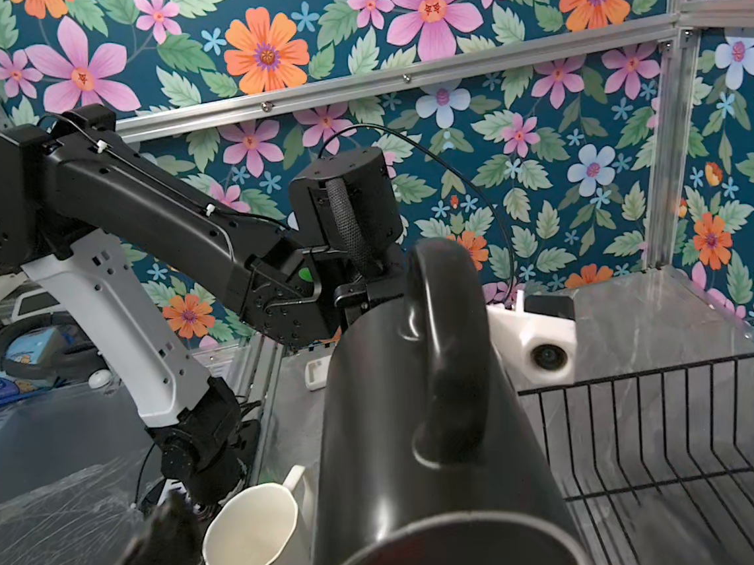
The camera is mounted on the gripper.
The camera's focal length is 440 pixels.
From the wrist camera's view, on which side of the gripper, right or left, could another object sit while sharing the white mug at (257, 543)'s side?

left

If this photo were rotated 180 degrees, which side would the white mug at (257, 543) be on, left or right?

right

